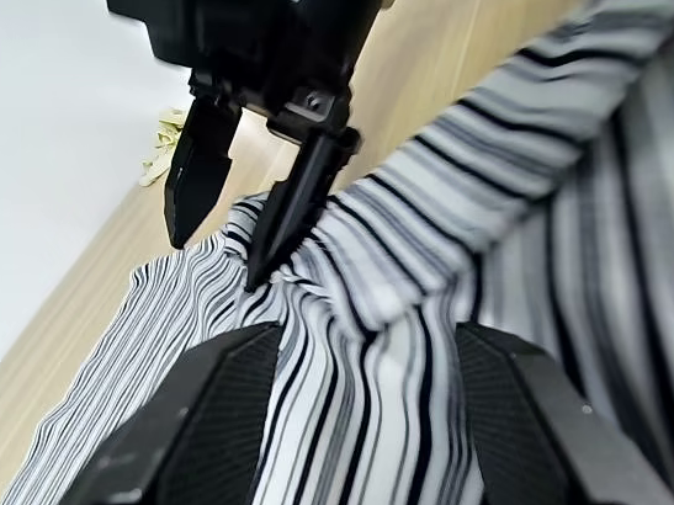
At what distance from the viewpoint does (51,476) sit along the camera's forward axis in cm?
25.8

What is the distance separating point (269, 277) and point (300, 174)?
5.5 cm

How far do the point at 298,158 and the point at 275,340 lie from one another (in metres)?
0.111

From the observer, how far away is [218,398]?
2.64 inches

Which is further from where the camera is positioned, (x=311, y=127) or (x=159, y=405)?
(x=311, y=127)

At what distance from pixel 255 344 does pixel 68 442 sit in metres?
0.276

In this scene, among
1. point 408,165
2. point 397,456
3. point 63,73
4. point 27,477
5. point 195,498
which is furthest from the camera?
point 63,73

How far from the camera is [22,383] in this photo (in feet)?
1.458

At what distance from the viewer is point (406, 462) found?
0.352 feet

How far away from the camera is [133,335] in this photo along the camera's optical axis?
288 millimetres

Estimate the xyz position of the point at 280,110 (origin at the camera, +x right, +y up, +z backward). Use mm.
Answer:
(-26, 66, -185)

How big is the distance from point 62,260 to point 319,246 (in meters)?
0.711

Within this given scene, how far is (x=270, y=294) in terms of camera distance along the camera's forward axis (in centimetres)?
20.1

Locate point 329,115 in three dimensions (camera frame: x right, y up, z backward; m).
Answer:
(-0.003, 0.063, -0.179)

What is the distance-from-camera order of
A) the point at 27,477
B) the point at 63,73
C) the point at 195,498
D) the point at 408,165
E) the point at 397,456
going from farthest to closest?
the point at 63,73, the point at 27,477, the point at 408,165, the point at 397,456, the point at 195,498

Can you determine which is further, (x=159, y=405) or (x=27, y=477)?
(x=27, y=477)

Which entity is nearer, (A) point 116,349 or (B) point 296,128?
(B) point 296,128

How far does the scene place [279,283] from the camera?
0.647 feet

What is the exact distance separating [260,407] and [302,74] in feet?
0.500

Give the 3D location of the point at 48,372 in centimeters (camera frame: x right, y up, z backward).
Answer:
(-30.2, -12.7, -40.2)

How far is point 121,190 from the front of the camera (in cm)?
79.5

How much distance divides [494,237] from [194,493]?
115 mm

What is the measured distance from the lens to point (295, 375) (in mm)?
157
